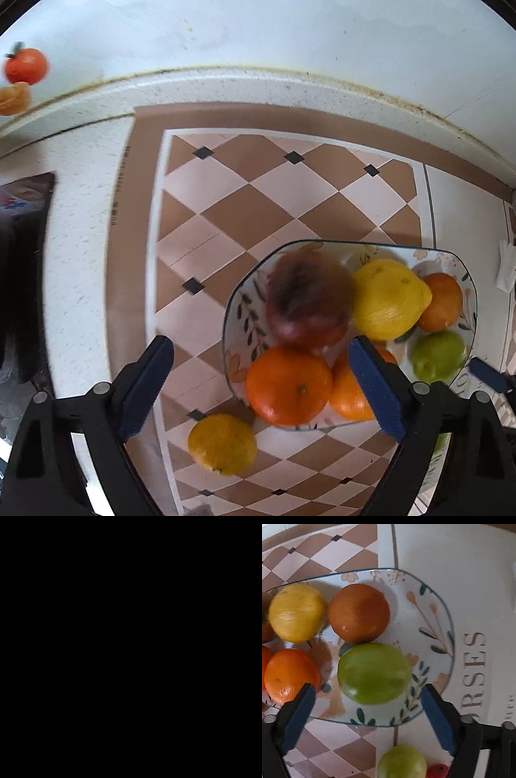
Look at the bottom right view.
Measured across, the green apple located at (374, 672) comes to 2.4 inches.
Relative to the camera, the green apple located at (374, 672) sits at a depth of 4.7 inches.
